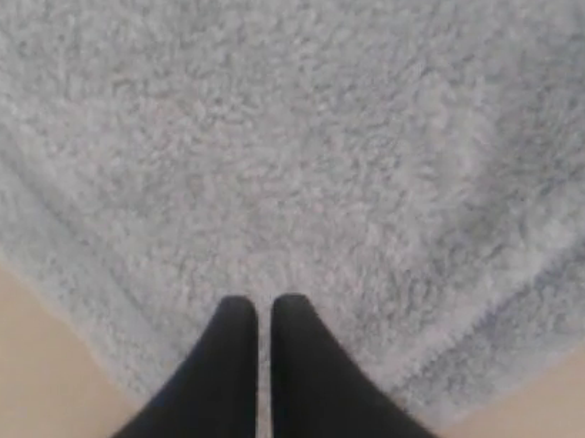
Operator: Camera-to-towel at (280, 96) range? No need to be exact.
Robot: ~14 cm
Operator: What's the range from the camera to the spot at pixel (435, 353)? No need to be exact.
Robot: ~15 cm
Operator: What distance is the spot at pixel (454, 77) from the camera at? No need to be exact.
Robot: ~13 cm
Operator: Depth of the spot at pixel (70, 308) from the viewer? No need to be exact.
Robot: ~16 cm
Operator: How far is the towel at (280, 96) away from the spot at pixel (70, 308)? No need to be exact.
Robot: ~7 cm
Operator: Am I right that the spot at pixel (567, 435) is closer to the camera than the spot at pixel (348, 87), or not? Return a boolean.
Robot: False
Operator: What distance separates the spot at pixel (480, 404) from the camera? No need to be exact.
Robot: ~16 cm
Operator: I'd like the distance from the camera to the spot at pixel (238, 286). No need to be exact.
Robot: ~15 cm
